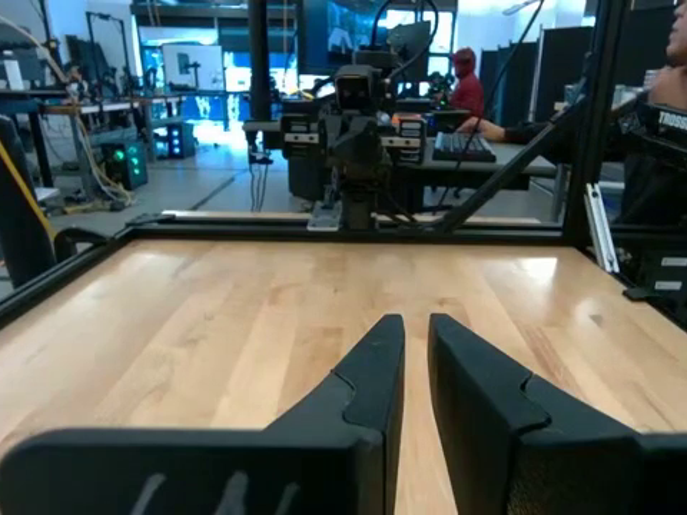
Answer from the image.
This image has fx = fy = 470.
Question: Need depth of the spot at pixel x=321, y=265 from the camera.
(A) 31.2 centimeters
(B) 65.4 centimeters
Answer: (B)

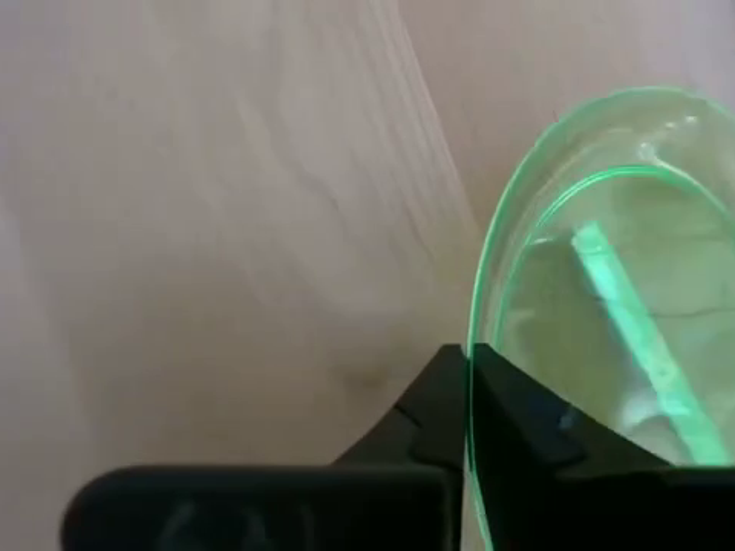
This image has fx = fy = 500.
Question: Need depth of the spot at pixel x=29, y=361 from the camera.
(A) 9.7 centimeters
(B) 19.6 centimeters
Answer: (A)

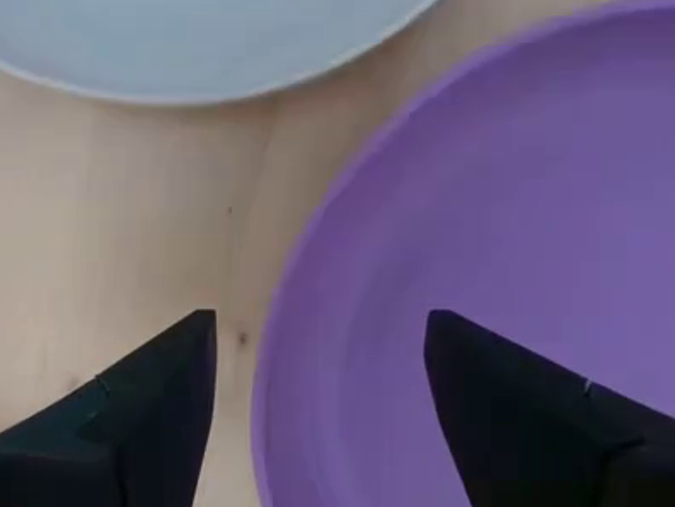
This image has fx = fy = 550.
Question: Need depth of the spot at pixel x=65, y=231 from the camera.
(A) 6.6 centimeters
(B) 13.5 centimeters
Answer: (B)

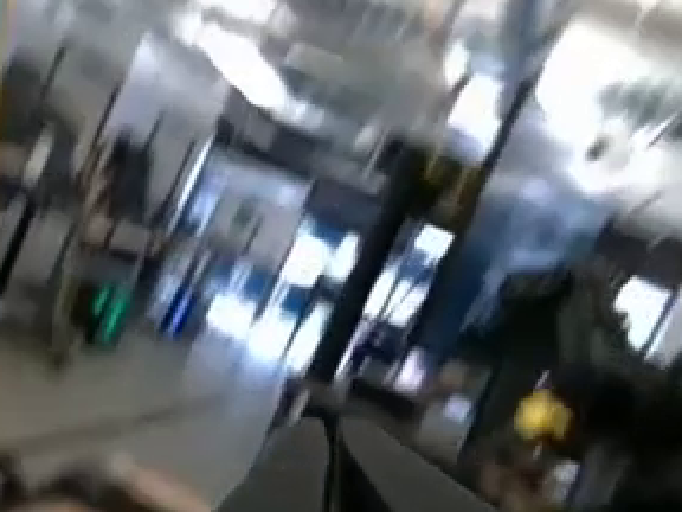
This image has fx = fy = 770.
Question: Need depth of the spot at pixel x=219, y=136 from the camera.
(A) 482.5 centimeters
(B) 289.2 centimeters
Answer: (A)

